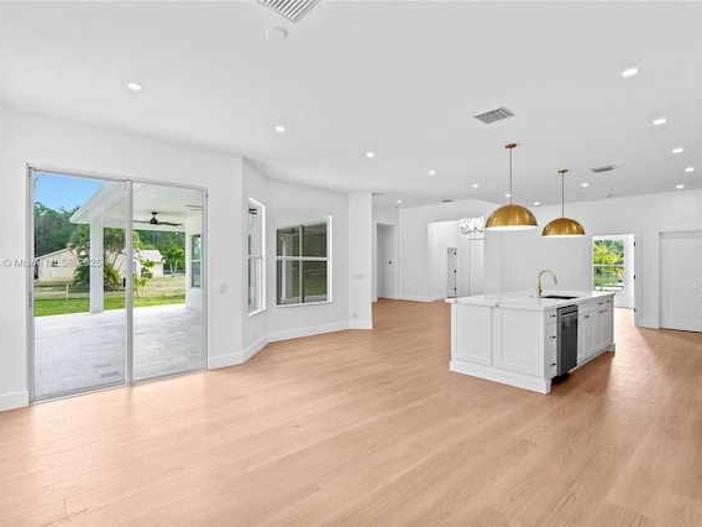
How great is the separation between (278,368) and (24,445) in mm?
2623

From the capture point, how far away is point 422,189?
25.4 ft

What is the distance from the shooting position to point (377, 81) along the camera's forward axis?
3040mm

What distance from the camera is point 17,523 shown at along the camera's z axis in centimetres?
195

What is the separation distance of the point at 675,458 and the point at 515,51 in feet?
10.1

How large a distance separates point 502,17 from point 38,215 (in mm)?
4412

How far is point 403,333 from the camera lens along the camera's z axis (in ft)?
24.0

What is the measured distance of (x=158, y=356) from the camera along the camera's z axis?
16.6ft

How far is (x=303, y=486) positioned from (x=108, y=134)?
4.03 m

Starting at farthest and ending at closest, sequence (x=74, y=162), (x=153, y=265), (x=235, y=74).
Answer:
(x=153, y=265) > (x=74, y=162) > (x=235, y=74)

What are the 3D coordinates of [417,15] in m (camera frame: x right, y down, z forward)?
(0.39, -1.47, 2.24)

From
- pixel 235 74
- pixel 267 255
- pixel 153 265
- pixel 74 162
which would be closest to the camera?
pixel 235 74

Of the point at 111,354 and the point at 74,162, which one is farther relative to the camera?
the point at 111,354

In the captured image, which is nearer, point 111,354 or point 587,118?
point 587,118

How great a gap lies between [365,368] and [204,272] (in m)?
2.43

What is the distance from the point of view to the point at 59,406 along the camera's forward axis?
354 centimetres

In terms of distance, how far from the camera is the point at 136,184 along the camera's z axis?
4.29m

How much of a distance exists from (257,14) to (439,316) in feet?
27.3

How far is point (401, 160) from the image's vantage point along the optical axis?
546 cm

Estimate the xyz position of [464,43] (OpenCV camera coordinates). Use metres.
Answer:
(0.75, -1.46, 2.53)

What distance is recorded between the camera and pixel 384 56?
105 inches

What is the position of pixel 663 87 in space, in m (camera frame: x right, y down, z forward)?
(2.58, -1.46, 3.21)

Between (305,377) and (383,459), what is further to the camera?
(305,377)
